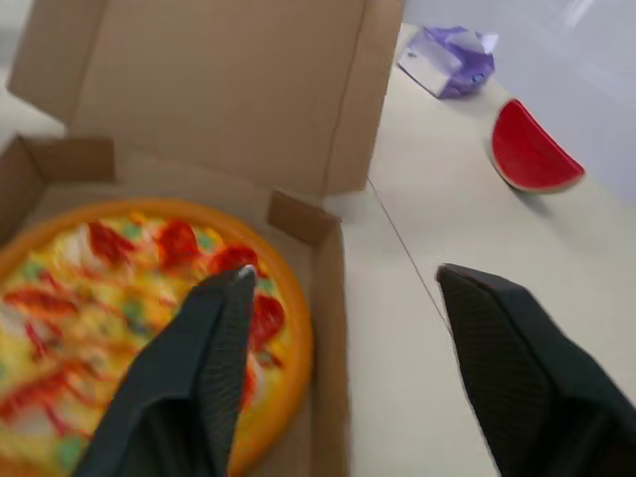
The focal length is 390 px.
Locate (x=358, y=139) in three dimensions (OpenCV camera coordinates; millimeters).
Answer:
(29, -77, 297)

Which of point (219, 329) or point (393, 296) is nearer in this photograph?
point (219, 329)

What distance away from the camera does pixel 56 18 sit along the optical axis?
26.3 centimetres

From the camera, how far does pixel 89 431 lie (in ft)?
0.534

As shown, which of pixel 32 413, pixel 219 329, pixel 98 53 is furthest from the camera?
pixel 98 53

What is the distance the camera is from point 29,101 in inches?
10.68

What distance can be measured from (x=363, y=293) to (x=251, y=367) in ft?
0.347

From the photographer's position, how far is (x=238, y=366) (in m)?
0.079

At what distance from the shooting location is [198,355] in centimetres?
6.2

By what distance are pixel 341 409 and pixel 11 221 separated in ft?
0.744

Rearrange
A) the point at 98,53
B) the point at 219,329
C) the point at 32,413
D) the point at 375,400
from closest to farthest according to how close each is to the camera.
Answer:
the point at 219,329
the point at 32,413
the point at 375,400
the point at 98,53

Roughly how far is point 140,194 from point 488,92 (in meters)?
0.587

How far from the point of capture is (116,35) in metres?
0.285

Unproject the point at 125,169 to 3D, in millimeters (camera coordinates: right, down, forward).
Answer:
(-144, -52, 286)

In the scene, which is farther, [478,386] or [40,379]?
[40,379]

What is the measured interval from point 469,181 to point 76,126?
0.383 m

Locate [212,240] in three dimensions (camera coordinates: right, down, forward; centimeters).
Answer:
(-6.8, 0.1, 24.5)

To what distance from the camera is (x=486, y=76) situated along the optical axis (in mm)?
572

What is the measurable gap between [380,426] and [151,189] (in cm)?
22.0

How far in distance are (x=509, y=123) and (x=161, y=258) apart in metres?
0.426

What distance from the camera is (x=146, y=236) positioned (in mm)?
233

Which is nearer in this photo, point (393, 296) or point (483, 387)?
point (483, 387)

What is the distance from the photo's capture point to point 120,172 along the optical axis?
0.283 metres
